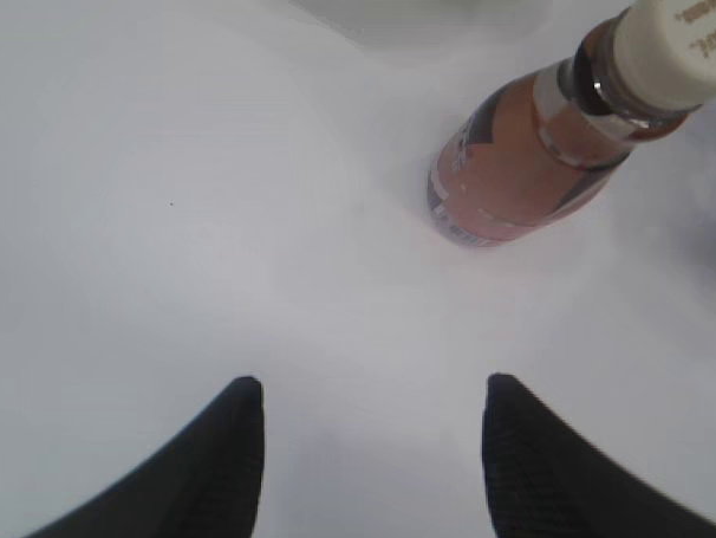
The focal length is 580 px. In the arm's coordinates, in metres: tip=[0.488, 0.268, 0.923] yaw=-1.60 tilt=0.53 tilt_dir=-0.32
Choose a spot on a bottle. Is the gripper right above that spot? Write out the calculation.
Bottle: at (542, 142)
Where the gripper would land: (314, 378)
Error right in the picture ≈ 0.063 m
Error up in the picture ≈ 0.081 m
Picture right, in the arm's axes = (cos(yaw), sin(yaw)) = (cos(-1.60), sin(-1.60)) = (-0.029, -1.000)
Picture up, in the arm's axes = (-sin(yaw), cos(yaw)) = (1.000, -0.029)
Move = error right * picture right + error up * picture up = 0.063 * (-0.029, -1.000) + 0.081 * (1.000, -0.029) = (0.079, -0.065) m
New position = tip + move = (0.488, 0.268) + (0.079, -0.065) = (0.567, 0.203) m
Length of the move = sqrt(0.079^2 + (-0.065)^2) = 0.102 m
Lined up (within 0.02 m)? 0.102 >= 0.02, so no
